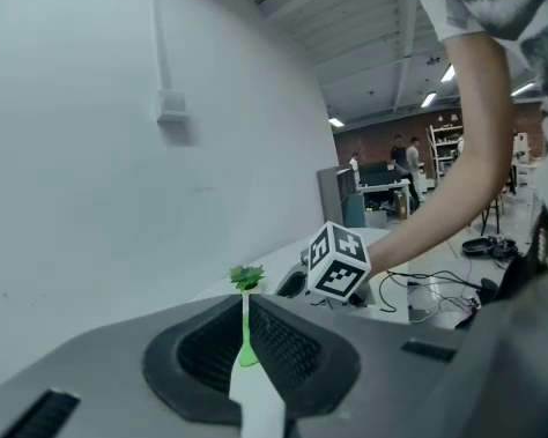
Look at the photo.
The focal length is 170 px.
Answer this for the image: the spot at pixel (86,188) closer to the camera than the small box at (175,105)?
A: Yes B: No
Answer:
A
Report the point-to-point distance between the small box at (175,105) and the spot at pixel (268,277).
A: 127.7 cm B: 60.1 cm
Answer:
B
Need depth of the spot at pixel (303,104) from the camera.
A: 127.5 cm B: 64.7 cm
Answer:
A
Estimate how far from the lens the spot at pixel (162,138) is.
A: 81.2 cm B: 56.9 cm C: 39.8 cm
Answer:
C
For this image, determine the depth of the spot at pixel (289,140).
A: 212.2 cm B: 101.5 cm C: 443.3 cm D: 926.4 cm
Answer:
B
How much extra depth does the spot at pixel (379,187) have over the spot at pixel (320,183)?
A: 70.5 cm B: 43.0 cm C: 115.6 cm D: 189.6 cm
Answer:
D
